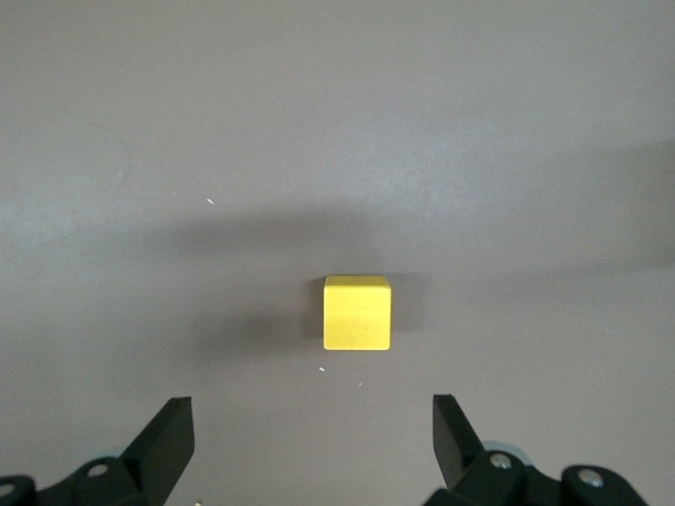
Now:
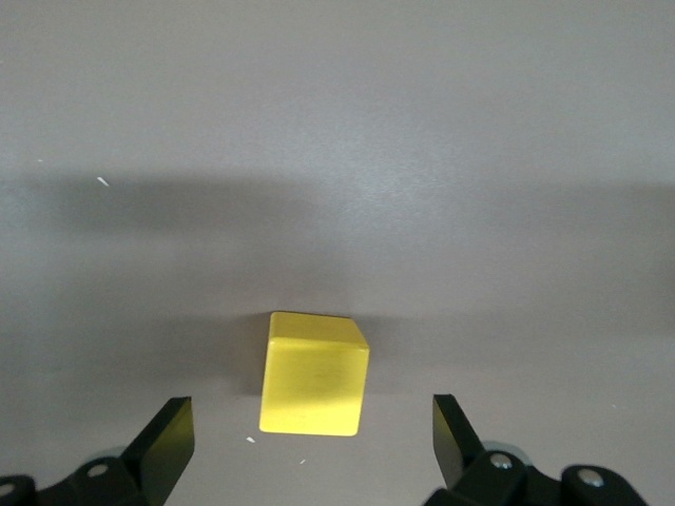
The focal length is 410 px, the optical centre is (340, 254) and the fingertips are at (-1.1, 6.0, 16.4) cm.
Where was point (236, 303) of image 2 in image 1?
[302, 272]
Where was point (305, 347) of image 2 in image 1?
[347, 290]
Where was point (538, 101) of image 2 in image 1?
[505, 100]
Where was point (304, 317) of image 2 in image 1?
[348, 277]
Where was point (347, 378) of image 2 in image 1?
[378, 309]
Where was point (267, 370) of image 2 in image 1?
[324, 308]
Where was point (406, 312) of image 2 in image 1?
[423, 269]
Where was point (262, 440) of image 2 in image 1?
[329, 368]
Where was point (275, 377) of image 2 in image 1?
[330, 312]
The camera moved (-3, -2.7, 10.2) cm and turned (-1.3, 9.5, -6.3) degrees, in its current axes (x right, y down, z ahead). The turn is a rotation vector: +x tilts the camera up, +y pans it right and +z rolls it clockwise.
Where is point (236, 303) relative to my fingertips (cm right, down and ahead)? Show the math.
In image 1: (302, 272)
Lens distortion: small
With the camera's turn undone = (302, 272) rotated by (1.3, -9.5, 6.3) degrees = (231, 255)
Shift in y = 255 - 303 = -48 px
Pixels from centre = 255 - 254 = 1 px
Depth = (focal length × move down - pixels from centre × move ahead) / shift = (410 × (-2.7) - 1 × 10.2) / (-48) = (-1107 - 10.2) / (-48) = -1117.2 / (-48) = 23.3 cm
Right of the camera = (x - centre x) × depth / focal length = (236 - 340) × 23.3 / 410 = -5.9 cm
Down from the camera = (y - centre y) × depth / focal length = (303 - 254) × 23.3 / 410 = 2.8 cm
From the fingertips = (right, down, depth) - fingertips = (-5.9, 2.8, 23.3) - (-1.1, 6.0, 16.4) = (-4.8, -3.2, 6.9) cm
Between the fingers? no
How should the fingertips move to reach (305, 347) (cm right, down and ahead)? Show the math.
In image 1: (347, 290)
Lens distortion: small
With the camera's turn undone = (347, 290) rotated by (1.3, -9.5, 6.3) degrees = (275, 278)
Shift in y = 278 - 347 = -69 px
Pixels from centre = 278 - 254 = 24 px
Depth = (focal length × move down - pixels from centre × move ahead) / shift = (410 × (-2.7) - 24 × 10.2) / (-69) = (-1107 - 244.8) / (-69) = -1351.8 / (-69) = 19.6 cm
Right of the camera = (x - centre x) × depth / focal length = (305 - 340) × 19.6 / 410 = -1.7 cm
Down from the camera = (y - centre y) × depth / focal length = (347 - 254) × 19.6 / 410 = 4.4 cm
From the fingertips = (right, down, depth) - fingertips = (-1.7, 4.4, 19.6) - (-1.1, 6.0, 16.4) = (-0.6, -1.6, 3.2) cm
Between the fingers? no
